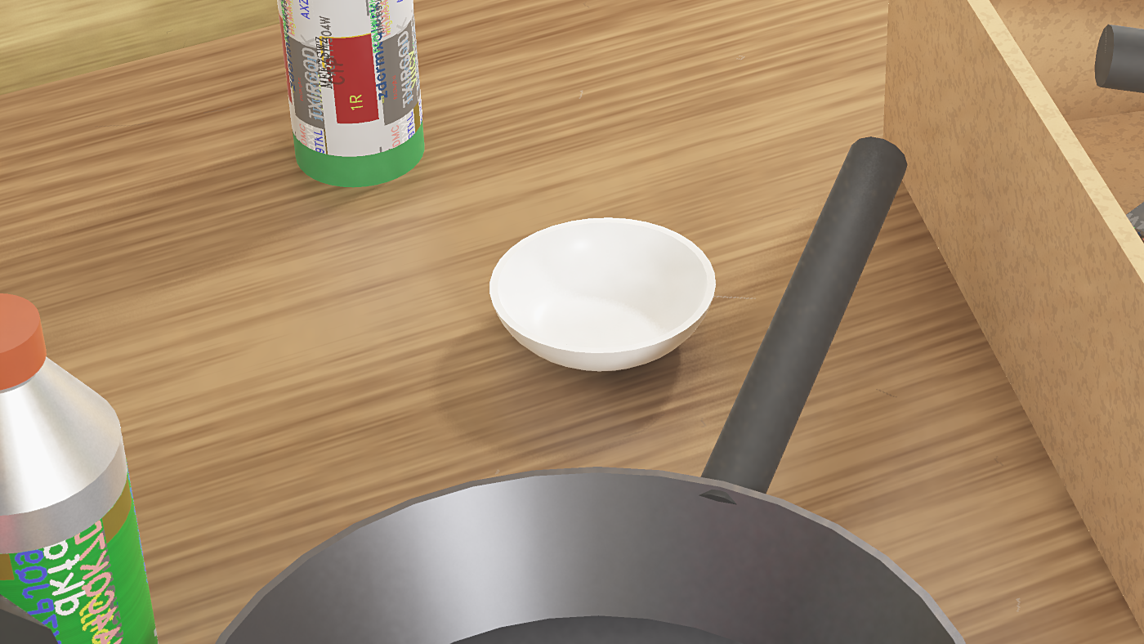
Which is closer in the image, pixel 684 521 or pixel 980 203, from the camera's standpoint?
pixel 684 521

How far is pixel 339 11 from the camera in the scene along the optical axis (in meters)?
1.060

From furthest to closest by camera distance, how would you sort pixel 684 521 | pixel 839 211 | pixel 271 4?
pixel 271 4
pixel 839 211
pixel 684 521

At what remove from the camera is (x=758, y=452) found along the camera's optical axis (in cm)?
90.0

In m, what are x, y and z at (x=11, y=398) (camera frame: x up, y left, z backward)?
(-0.022, 0.162, -0.799)

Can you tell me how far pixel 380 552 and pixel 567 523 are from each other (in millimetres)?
62

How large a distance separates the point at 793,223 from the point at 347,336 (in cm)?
18.3

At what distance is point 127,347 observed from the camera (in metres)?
1.031

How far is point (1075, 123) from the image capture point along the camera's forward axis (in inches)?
44.21

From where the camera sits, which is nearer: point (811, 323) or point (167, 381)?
point (811, 323)

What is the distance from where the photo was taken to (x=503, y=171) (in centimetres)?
111.6

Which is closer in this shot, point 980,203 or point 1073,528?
point 1073,528

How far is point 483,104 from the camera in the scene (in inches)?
45.50

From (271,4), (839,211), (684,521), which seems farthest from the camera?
(271,4)

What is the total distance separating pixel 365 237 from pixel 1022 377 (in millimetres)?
268

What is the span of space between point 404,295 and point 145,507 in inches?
5.75

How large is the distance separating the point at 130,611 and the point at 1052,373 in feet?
1.064

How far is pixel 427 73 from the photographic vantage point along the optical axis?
117.6 cm

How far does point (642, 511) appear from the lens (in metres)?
0.896

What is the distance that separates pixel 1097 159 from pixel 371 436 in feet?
1.059

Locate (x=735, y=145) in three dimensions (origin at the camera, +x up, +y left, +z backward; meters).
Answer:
(0.072, -0.067, -1.124)

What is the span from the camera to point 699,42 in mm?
1188

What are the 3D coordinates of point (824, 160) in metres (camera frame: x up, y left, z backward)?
(0.065, -0.102, -1.114)
